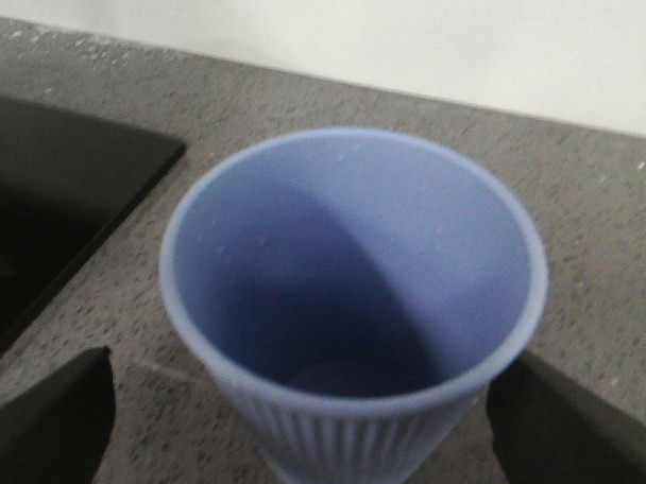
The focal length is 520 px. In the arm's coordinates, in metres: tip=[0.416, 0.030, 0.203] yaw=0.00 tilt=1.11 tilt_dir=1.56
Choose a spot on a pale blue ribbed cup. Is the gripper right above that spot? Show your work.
Pale blue ribbed cup: pixel (354, 275)
Going straight down, the gripper lands at: (311, 475)
Offset right in the image ≈ 0.015 m
Offset up in the image ≈ 0.055 m
Image right, in the arm's axes = (cos(yaw), sin(yaw)) = (cos(0.00), sin(0.00)) = (1.000, 0.000)
Image up, in the arm's axes = (-sin(yaw), cos(yaw)) = (0.000, 1.000)
Move = offset right × image right + offset up × image up = 0.015 × (1.000, 0.000) + 0.055 × (0.000, 1.000) = (0.015, 0.055) m
Target = tip + move = (0.416, 0.030) + (0.015, 0.055) = (0.431, 0.085) m
Length of the move = √(0.015² + 0.055²) = 0.057 m
Lined up (within 0.02 m)? 0.057 ≥ 0.02, so no
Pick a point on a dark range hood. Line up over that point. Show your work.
Dark range hood: pixel (54, 175)
Going straight down, the gripper lands at: (311, 475)
Offset right in the image ≈ -0.139 m
Offset up in the image ≈ 0.170 m
Image right, in the arm's axes = (cos(yaw), sin(yaw)) = (cos(0.00), sin(0.00)) = (1.000, 0.000)
Image up, in the arm's axes = (-sin(yaw), cos(yaw)) = (0.000, 1.000)
Move = offset right × image right + offset up × image up = -0.139 × (1.000, 0.000) + 0.170 × (0.000, 1.000) = (-0.139, 0.170) m
Target = tip + move = (0.416, 0.030) + (-0.139, 0.170) = (0.277, 0.200) m
Length of the move = √((-0.139)² + 0.170²) = 0.220 m
Lined up before moving (within 0.02 m)? 0.220 ≥ 0.02, so no
